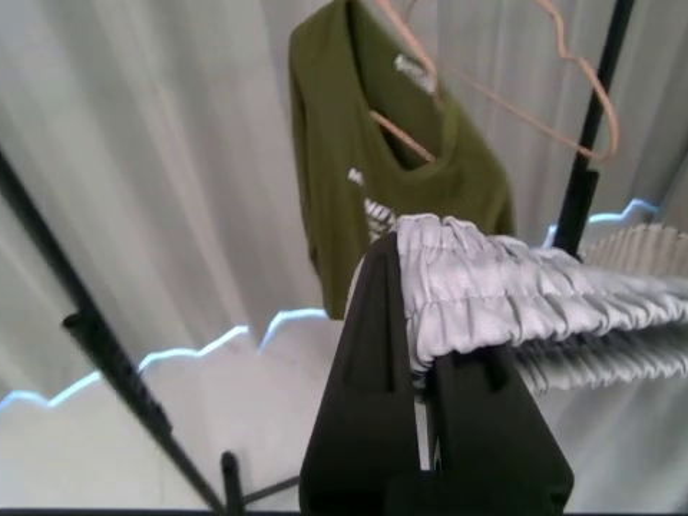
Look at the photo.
1. Does point <364, 154> appear deeper in the image than point <629, 244>?
no
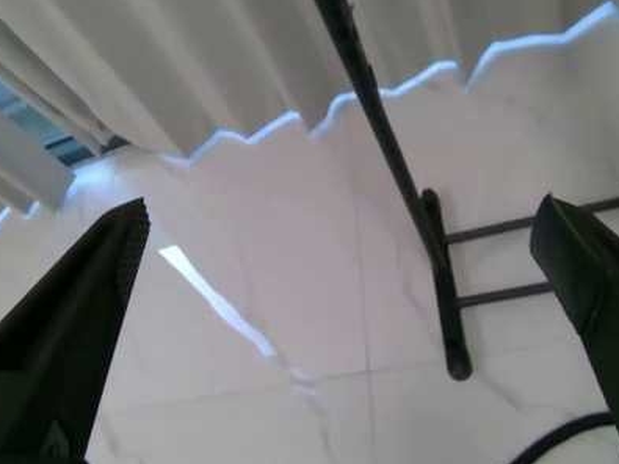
2. Does point <129, 93> appear deeper in the image than point <253, 25>?
yes
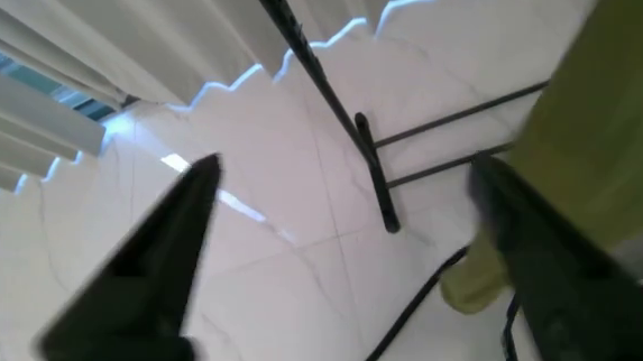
3. Does point <313, 198> appear deeper in the image than point <76, 266>?
no
